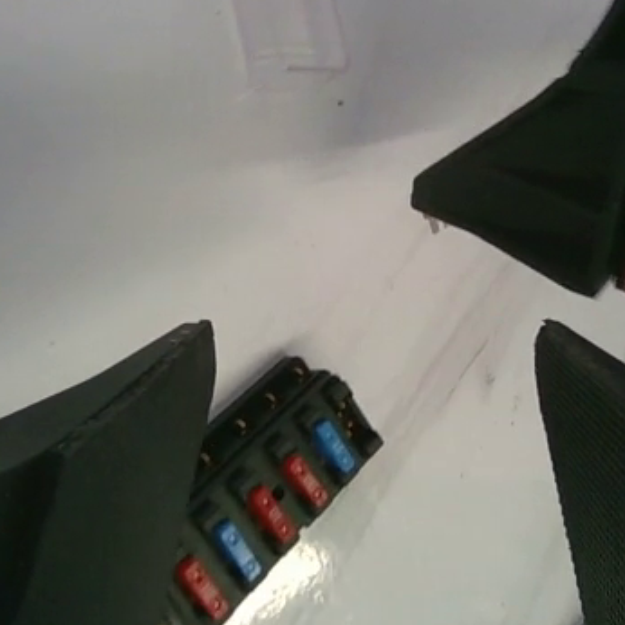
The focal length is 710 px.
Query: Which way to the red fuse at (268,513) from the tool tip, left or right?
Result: left
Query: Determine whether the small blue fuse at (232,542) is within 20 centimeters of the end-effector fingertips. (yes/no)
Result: Yes
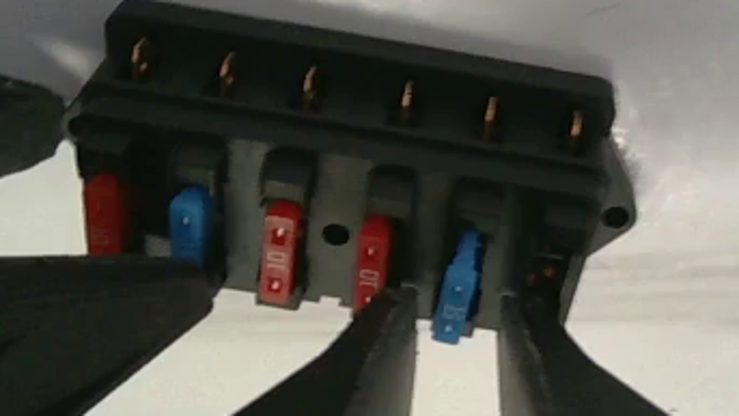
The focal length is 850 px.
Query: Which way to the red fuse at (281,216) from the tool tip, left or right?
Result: left
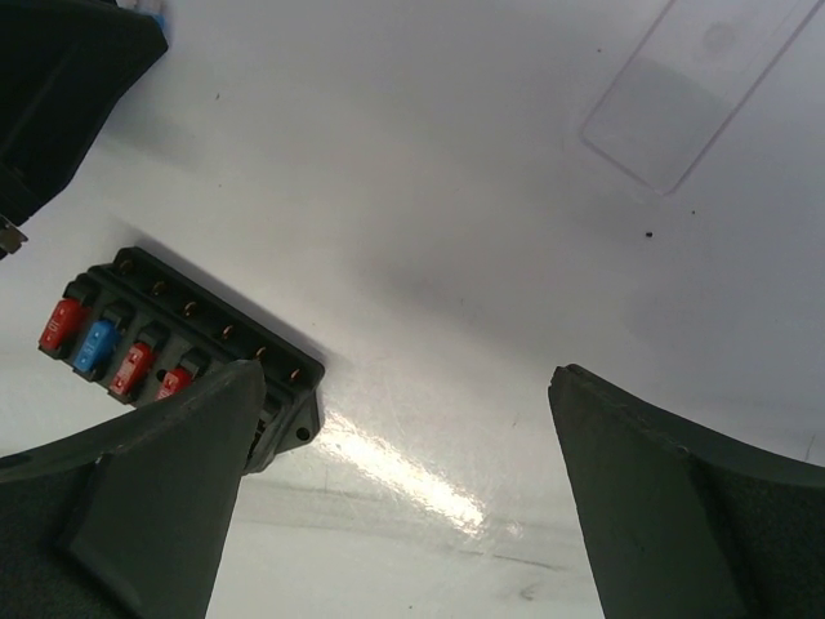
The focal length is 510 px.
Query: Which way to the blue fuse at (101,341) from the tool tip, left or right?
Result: left
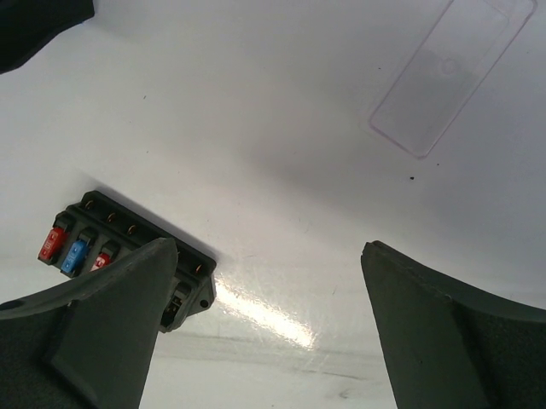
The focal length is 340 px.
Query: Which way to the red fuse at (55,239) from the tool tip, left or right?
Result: left
